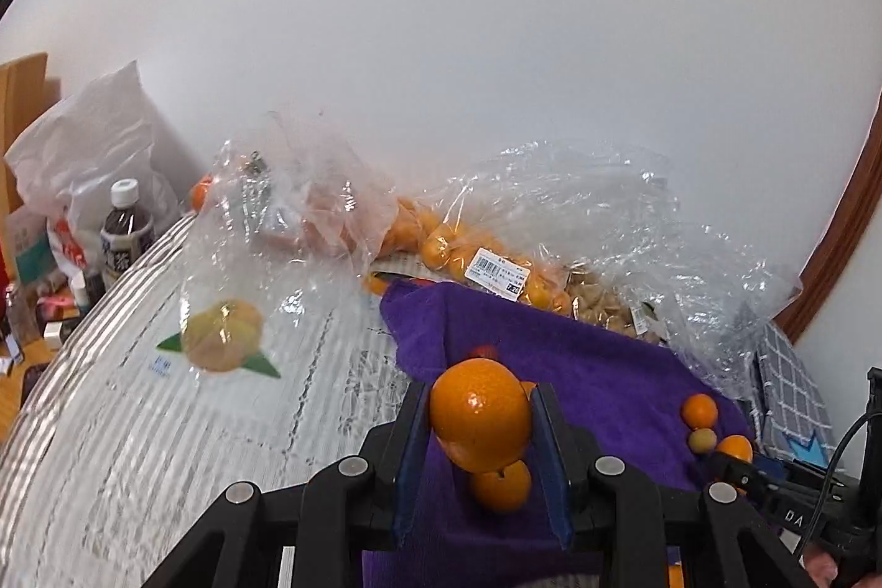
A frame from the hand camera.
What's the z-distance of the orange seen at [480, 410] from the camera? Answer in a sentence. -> The orange seen at [480, 410] lies at roughly 10.5 centimetres from the camera.
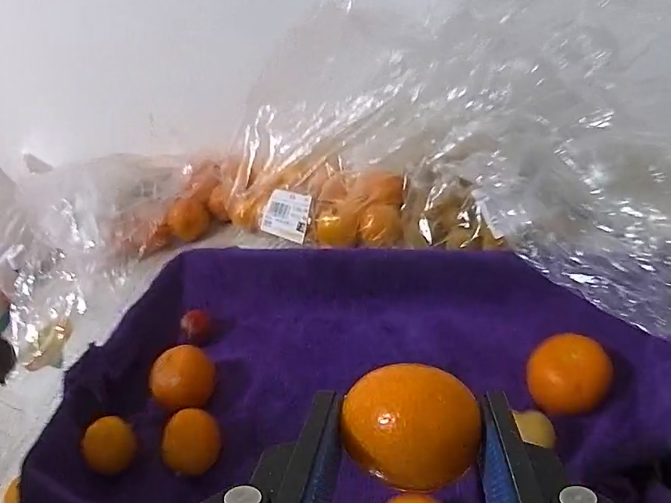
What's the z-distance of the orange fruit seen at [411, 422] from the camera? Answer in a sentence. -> The orange fruit seen at [411, 422] lies at roughly 10.2 centimetres from the camera.
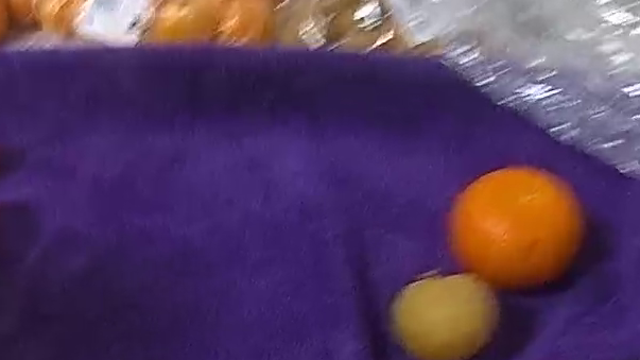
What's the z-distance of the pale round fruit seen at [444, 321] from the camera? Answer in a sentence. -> The pale round fruit seen at [444, 321] lies at roughly 17.4 centimetres from the camera.
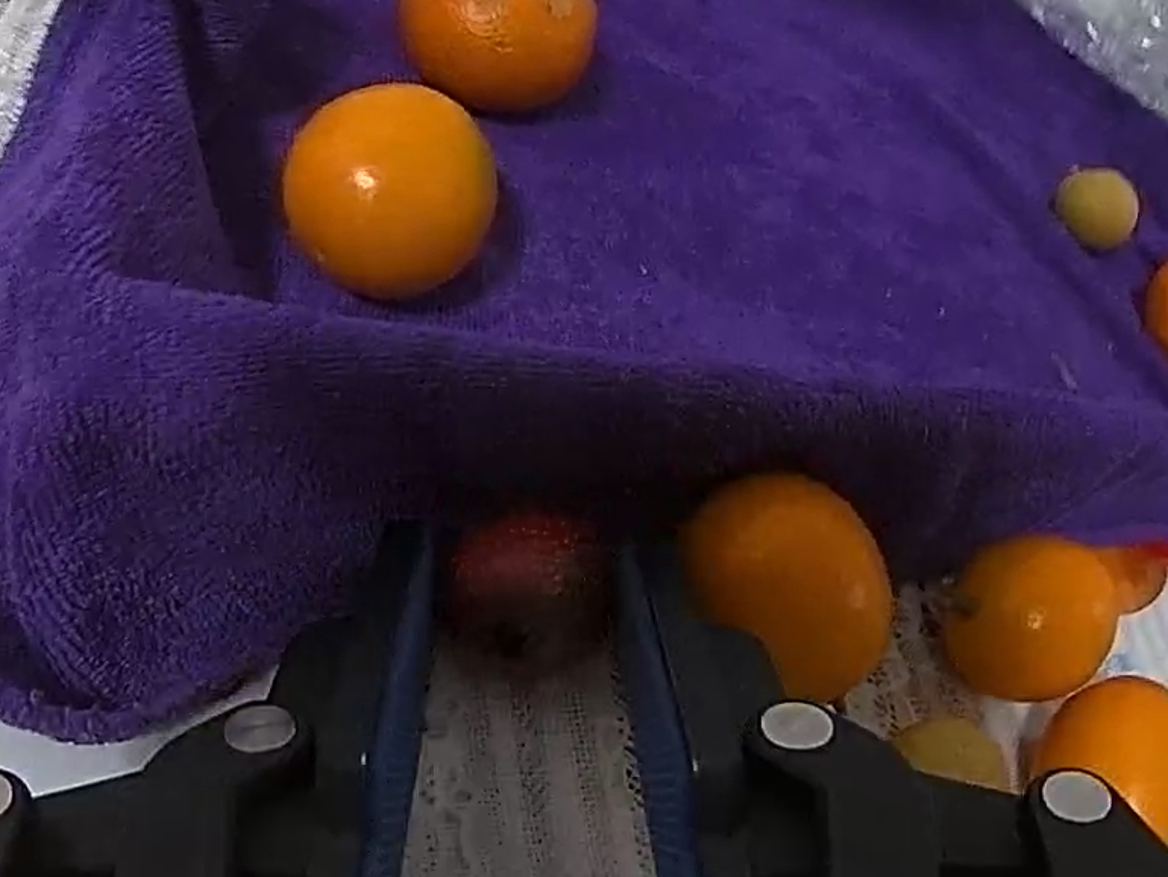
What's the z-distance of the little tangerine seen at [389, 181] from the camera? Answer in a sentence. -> The little tangerine seen at [389, 181] lies at roughly 13.6 centimetres from the camera.
